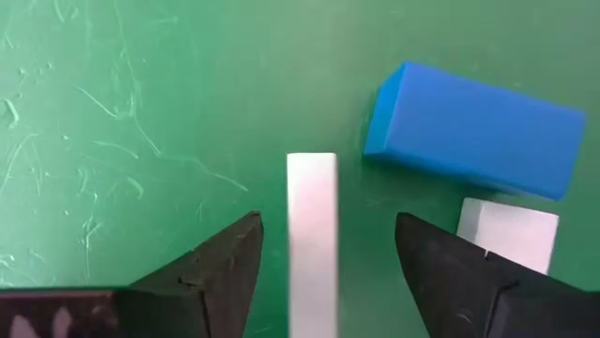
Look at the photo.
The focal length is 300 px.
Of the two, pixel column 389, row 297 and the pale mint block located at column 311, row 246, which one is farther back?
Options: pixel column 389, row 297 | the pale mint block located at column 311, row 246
pixel column 389, row 297
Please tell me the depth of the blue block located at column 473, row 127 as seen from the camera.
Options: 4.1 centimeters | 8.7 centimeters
8.7 centimeters
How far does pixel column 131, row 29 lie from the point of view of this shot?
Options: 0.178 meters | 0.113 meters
0.113 meters
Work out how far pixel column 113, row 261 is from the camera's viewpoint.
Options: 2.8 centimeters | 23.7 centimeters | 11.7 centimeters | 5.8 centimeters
11.7 centimeters
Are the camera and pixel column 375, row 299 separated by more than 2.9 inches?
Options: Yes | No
Yes
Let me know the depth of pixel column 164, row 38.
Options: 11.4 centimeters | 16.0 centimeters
11.4 centimeters
